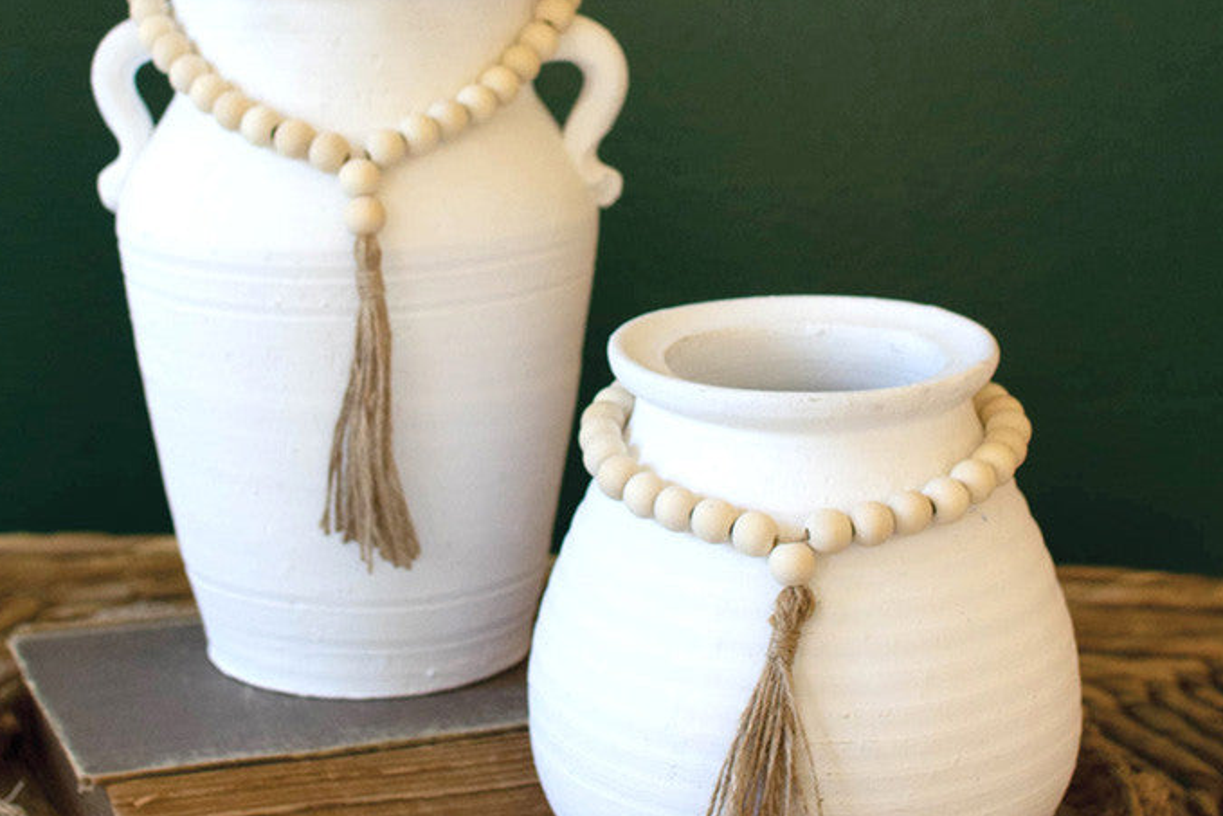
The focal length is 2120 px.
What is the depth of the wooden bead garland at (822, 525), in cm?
76.1
